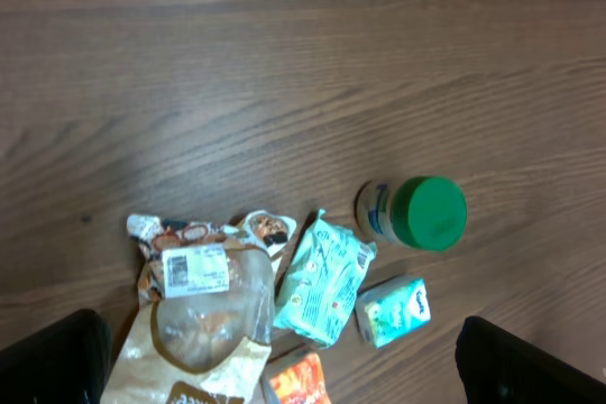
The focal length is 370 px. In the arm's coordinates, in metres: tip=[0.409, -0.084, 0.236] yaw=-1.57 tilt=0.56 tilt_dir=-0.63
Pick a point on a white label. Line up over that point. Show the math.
White label: at (195, 268)
Spot straight below the gripper: (190, 243)
Error right in the image ≈ 0.004 m
Error up in the image ≈ -0.020 m
Image right, in the arm's axes = (cos(yaw), sin(yaw)) = (cos(-1.57), sin(-1.57)) = (0.001, -1.000)
Image up, in the arm's axes = (-sin(yaw), cos(yaw)) = (1.000, 0.001)
Move = error right × image right + error up × image up = 0.004 × (0.001, -1.000) + (-0.020) × (1.000, 0.001) = (-0.020, -0.004) m
Target = tip + move = (0.409, -0.084) + (-0.020, -0.004) = (0.389, -0.088) m
Length of the move = √((-0.020)² + (-0.004)²) = 0.02040 m
Lined up before moving (within 0.02 m)? 0.02040 ≥ 0.02, so no
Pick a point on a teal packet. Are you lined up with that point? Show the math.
Teal packet: at (393, 304)
Spot straight below the gripper: (190, 243)
Error right in the image ≈ 0.205 m
Error up in the image ≈ -0.073 m
Image right, in the arm's axes = (cos(yaw), sin(yaw)) = (cos(-1.57), sin(-1.57)) = (0.001, -1.000)
Image up, in the arm's axes = (-sin(yaw), cos(yaw)) = (1.000, 0.001)
Move = error right × image right + error up × image up = 0.205 × (0.001, -1.000) + (-0.073) × (1.000, 0.001) = (-0.073, -0.205) m
Target = tip + move = (0.409, -0.084) + (-0.073, -0.205) = (0.336, -0.289) m
Length of the move = √((-0.073)² + (-0.205)²) = 0.218 m
Lined up (within 0.02 m)? 0.218 ≥ 0.02, so no
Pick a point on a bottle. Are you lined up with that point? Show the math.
Bottle: at (410, 212)
Spot straight below the gripper: (190, 243)
Error right in the image ≈ 0.176 m
Error up in the image ≈ 0.023 m
Image right, in the arm's axes = (cos(yaw), sin(yaw)) = (cos(-1.57), sin(-1.57)) = (0.001, -1.000)
Image up, in the arm's axes = (-sin(yaw), cos(yaw)) = (1.000, 0.001)
Move = error right × image right + error up × image up = 0.176 × (0.001, -1.000) + 0.023 × (1.000, 0.001) = (0.023, -0.176) m
Target = tip + move = (0.409, -0.084) + (0.023, -0.176) = (0.432, -0.260) m
Length of the move = √(0.023² + (-0.176)²) = 0.177 m
Lined up (within 0.02 m)? 0.177 ≥ 0.02, so no
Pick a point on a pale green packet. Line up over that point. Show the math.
Pale green packet: at (332, 258)
Spot straight below the gripper: (190, 243)
Error right in the image ≈ 0.136 m
Error up in the image ≈ -0.023 m
Image right, in the arm's axes = (cos(yaw), sin(yaw)) = (cos(-1.57), sin(-1.57)) = (0.001, -1.000)
Image up, in the arm's axes = (-sin(yaw), cos(yaw)) = (1.000, 0.001)
Move = error right × image right + error up × image up = 0.136 × (0.001, -1.000) + (-0.023) × (1.000, 0.001) = (-0.023, -0.136) m
Target = tip + move = (0.409, -0.084) + (-0.023, -0.136) = (0.386, -0.220) m
Length of the move = √((-0.023)² + (-0.136)²) = 0.138 m
Lined up before moving (within 0.02 m)? 0.138 ≥ 0.02, so no
